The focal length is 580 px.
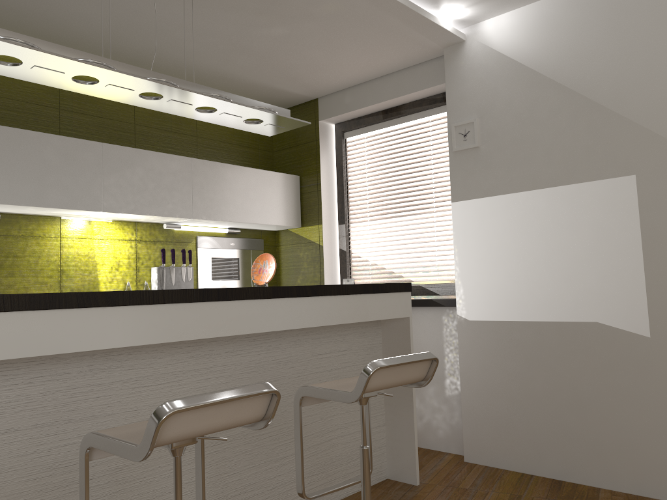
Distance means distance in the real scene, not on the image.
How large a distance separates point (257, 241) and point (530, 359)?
2425 millimetres

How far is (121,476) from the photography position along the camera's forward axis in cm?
217

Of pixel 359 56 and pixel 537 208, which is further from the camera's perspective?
pixel 359 56

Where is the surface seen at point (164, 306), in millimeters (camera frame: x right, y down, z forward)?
(-623, 208, 2130)

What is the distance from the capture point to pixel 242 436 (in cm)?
261

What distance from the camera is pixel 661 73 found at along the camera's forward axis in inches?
116

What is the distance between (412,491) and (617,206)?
1.88m

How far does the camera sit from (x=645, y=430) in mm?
2949

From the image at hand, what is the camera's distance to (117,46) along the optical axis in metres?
3.60

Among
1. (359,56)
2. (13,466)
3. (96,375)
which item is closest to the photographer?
(13,466)

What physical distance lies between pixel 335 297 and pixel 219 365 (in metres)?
0.64

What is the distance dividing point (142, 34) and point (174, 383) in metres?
2.18

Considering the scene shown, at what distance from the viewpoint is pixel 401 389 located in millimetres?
3310

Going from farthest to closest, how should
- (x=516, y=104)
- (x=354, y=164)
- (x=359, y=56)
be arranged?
(x=354, y=164)
(x=359, y=56)
(x=516, y=104)

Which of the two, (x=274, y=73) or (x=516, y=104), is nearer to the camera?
(x=516, y=104)

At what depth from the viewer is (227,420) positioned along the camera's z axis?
1.58 m

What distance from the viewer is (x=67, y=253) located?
12.1ft

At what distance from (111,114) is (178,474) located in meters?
3.01

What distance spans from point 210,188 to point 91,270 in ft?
3.19

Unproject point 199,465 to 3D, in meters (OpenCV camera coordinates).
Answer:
(-0.44, 0.71, 1.91)

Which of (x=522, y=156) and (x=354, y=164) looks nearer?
(x=522, y=156)

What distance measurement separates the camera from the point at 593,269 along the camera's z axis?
314 cm

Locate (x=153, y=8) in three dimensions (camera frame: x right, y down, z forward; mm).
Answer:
(-978, -1311, 3138)
